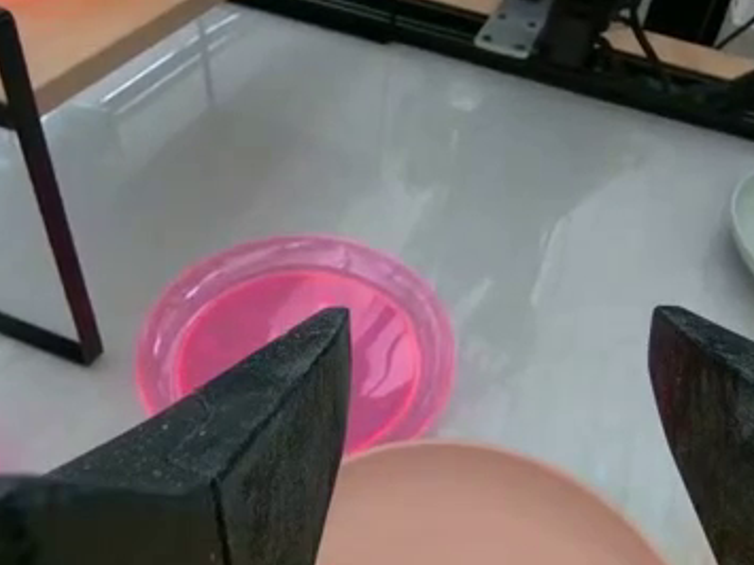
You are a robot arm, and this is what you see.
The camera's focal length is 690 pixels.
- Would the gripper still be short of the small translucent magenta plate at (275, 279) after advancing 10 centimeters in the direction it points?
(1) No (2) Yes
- 2
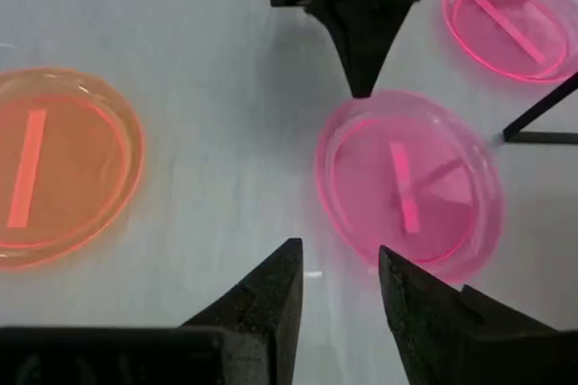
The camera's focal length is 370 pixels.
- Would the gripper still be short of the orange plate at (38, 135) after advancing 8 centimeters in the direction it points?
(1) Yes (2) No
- 1
